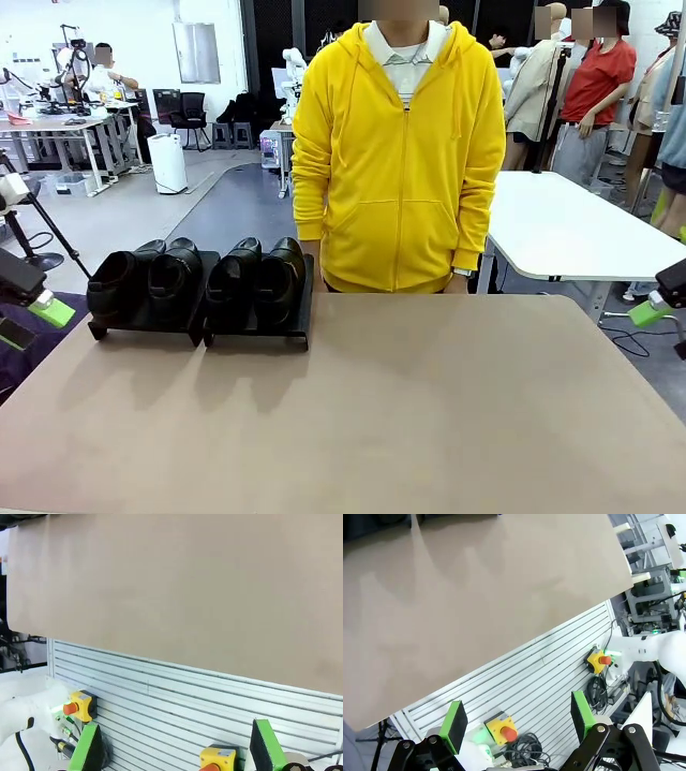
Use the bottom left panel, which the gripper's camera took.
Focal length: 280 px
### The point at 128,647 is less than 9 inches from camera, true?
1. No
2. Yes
1

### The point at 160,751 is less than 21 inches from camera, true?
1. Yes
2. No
2

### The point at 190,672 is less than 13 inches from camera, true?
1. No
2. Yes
1

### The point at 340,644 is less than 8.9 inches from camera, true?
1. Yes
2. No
2

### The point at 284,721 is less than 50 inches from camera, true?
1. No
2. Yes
2

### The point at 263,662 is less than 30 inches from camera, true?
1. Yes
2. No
1

